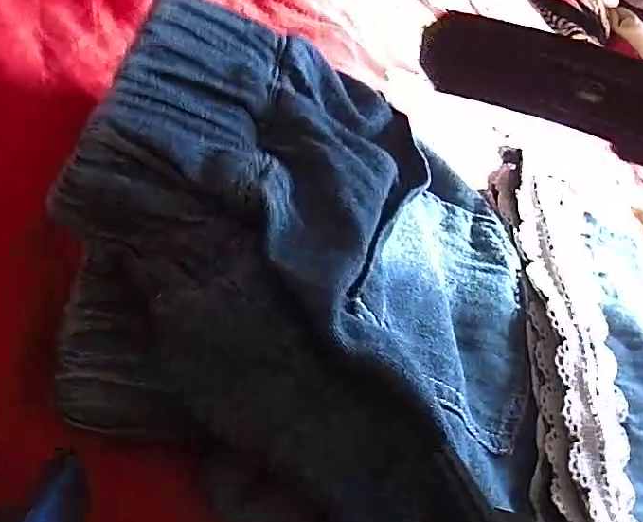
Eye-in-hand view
The depth of the surface at (112, 199) is 105 millimetres.
The range from the camera to the surface at (224, 357) is 114 millimetres.
The surface at (217, 304) has a depth from the camera of 112 millimetres.
Between the surface at (63, 380) and the surface at (200, 51), the nearer to the camera turns out to be the surface at (63, 380).
The estimated depth of the surface at (166, 30) from the camera is 128 millimetres.
